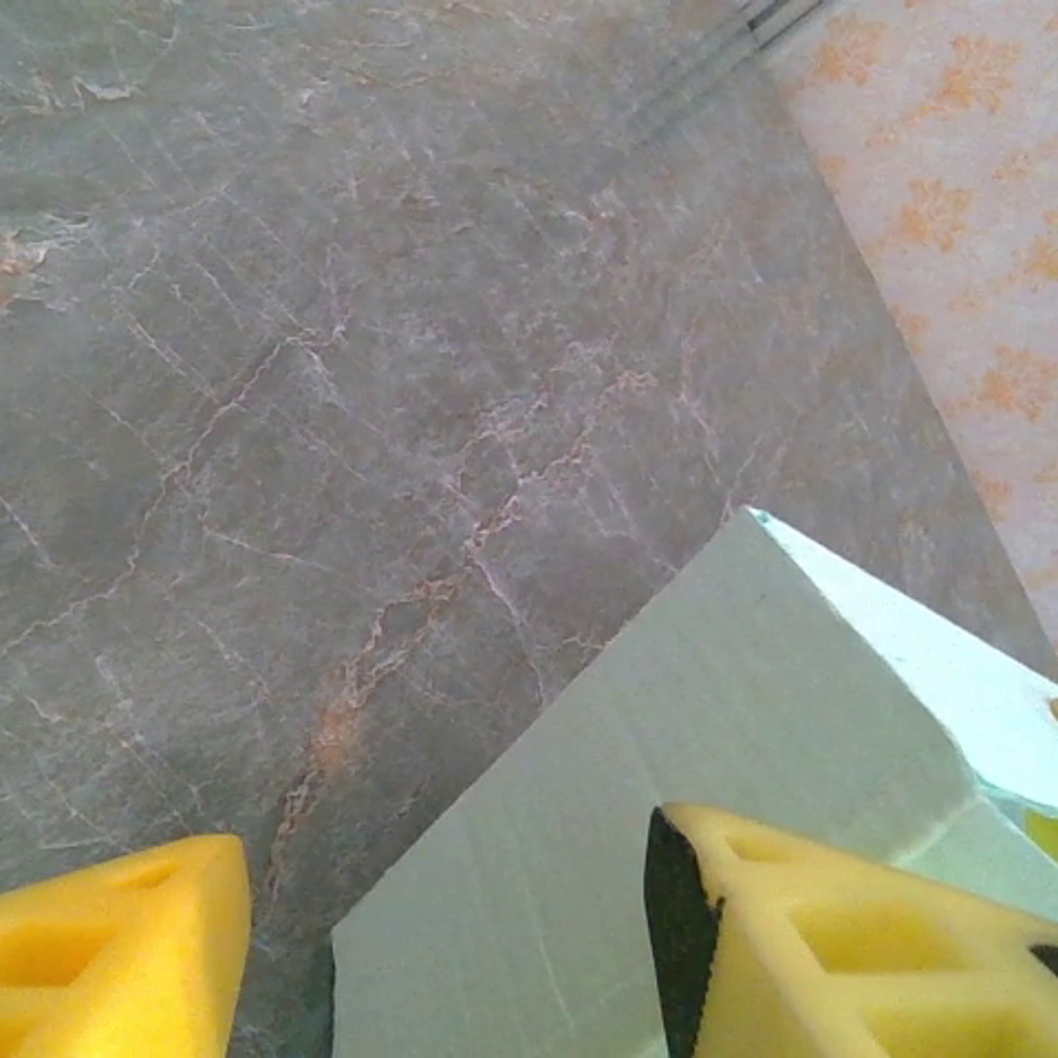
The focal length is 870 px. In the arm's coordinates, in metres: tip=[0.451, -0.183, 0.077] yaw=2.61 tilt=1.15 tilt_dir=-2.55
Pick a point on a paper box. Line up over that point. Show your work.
Paper box: at (781, 688)
Where the gripper would land: (174, 903)
Gap right in the image ≈ 0.023 m
Gap up in the image ≈ 0.016 m
Image right, in the arm's axes = (cos(yaw), sin(yaw)) = (cos(2.61), sin(2.61)) = (-0.862, 0.507)
Image up, in the arm's axes = (-sin(yaw), cos(yaw)) = (-0.507, -0.862)
Move = gap right × image right + gap up × image up = 0.023 × (-0.862, 0.507) + 0.016 × (-0.507, -0.862) = (-0.028, -0.002) m
Goal = tip + move = (0.451, -0.183) + (-0.028, -0.002) = (0.423, -0.185) m
Length of the move = √((-0.028)² + (-0.002)²) = 0.028 m
Already lined up (within 0.02 m)? 0.028 ≥ 0.02, so no
